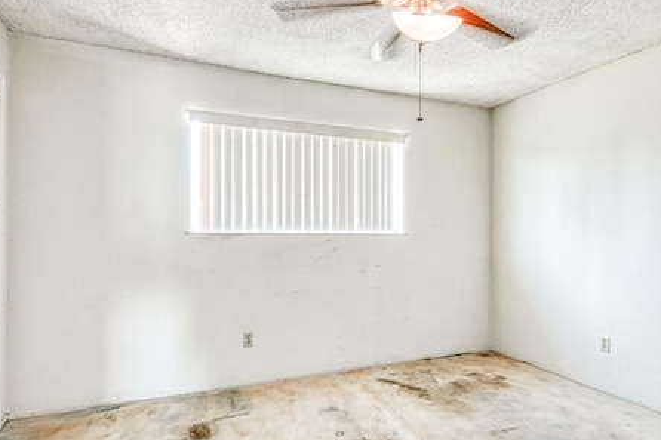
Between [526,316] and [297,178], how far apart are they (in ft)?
8.35

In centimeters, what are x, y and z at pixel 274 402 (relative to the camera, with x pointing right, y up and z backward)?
(-40, -134, -297)

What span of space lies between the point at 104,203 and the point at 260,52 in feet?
5.18

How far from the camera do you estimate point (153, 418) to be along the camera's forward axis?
277cm

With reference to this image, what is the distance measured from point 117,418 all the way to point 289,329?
4.35 ft

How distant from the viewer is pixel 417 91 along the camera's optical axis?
3795 mm

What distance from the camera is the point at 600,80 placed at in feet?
10.2

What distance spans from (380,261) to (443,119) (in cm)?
162

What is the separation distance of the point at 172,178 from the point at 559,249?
3321 mm

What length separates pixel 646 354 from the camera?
2.73 meters

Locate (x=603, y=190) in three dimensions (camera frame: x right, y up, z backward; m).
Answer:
(2.20, 0.24, -3.08)

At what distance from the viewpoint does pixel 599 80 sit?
3114 millimetres

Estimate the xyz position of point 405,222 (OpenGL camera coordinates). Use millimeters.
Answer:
(749, -30, -3902)

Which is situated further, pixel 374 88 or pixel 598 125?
pixel 374 88

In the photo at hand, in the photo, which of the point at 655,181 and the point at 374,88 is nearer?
the point at 655,181

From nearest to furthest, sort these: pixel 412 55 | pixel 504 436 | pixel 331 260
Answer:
pixel 504 436 < pixel 412 55 < pixel 331 260

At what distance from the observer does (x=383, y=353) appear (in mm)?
3740

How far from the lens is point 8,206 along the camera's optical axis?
2.82 m

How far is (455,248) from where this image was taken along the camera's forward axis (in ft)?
13.4

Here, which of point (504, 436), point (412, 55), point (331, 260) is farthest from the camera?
point (331, 260)

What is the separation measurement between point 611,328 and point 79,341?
395 cm

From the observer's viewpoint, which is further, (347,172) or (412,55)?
(347,172)

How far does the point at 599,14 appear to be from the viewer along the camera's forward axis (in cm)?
234
